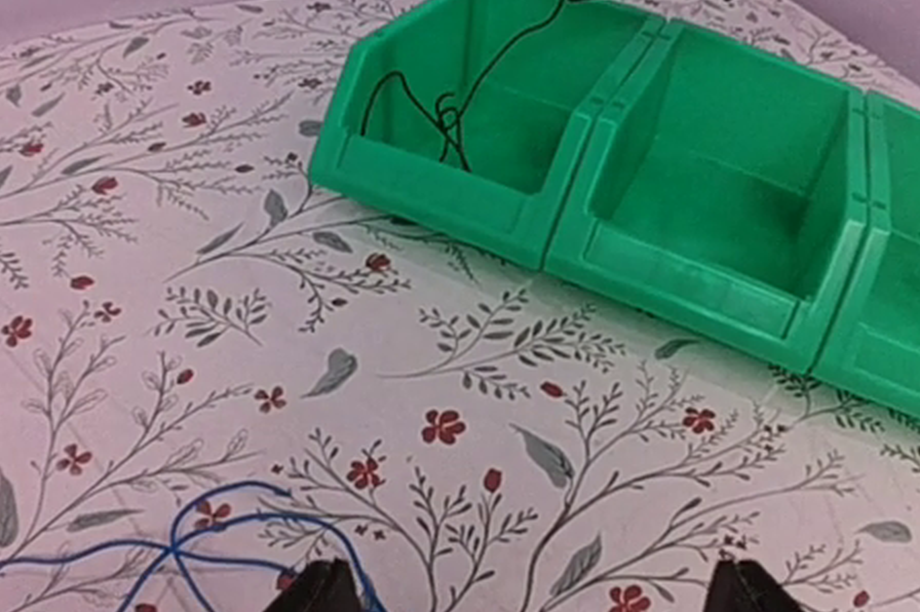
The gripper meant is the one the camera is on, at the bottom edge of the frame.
- camera depth of the green three-part bin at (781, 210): 39.3 cm
- sideways move to the green three-part bin: Right by 14.5 cm
